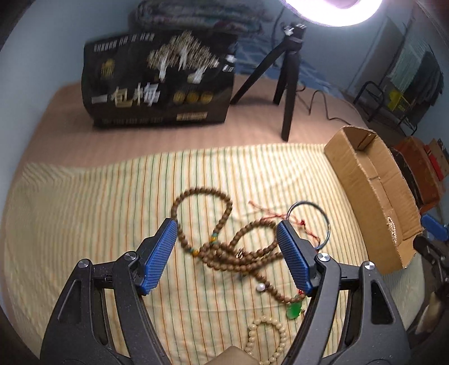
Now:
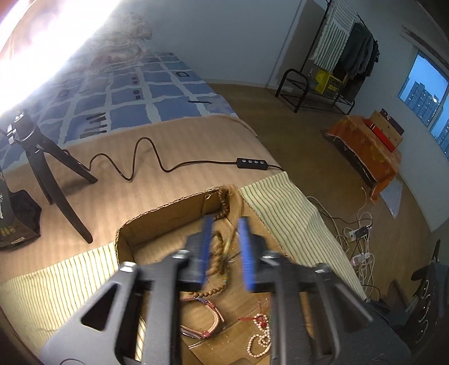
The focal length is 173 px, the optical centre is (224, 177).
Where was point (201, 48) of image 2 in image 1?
hidden
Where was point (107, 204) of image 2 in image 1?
[298, 122]
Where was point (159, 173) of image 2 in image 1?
[324, 118]
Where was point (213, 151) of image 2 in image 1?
[348, 119]
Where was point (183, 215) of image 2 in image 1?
[356, 141]
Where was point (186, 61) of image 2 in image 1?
hidden
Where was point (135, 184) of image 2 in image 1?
[312, 118]
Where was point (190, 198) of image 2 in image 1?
[364, 131]
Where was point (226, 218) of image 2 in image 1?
[368, 156]
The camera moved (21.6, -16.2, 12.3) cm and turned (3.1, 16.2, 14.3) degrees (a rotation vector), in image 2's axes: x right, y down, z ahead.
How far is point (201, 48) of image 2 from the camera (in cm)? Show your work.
Match in image 1: hidden, so can't triangulate
Depth by eye ≈ 115.0 cm
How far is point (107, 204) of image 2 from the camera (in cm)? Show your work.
Match in image 1: (298, 122)
Lens distortion: too large to triangulate
Depth by eye ≈ 23.3 cm
